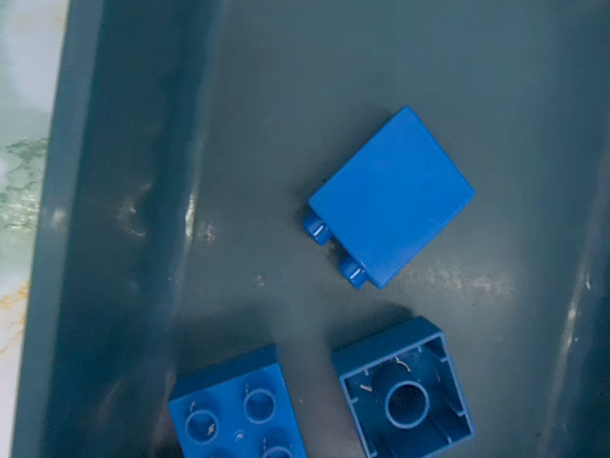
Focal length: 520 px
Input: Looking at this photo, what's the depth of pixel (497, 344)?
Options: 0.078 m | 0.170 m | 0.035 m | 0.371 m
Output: 0.170 m
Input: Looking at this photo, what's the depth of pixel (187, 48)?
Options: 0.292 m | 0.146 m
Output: 0.146 m
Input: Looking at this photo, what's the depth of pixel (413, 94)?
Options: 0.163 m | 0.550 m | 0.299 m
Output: 0.163 m
